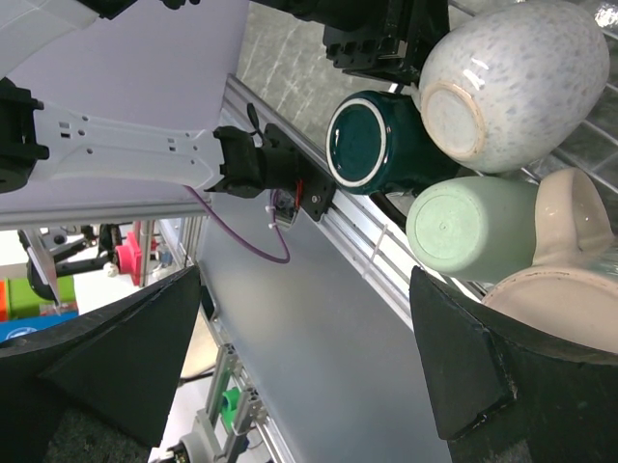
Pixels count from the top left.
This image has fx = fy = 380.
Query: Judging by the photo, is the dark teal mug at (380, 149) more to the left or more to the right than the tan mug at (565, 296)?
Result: left
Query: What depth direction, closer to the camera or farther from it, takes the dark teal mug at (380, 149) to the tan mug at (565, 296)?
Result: closer
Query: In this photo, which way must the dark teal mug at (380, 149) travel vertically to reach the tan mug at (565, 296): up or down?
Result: down
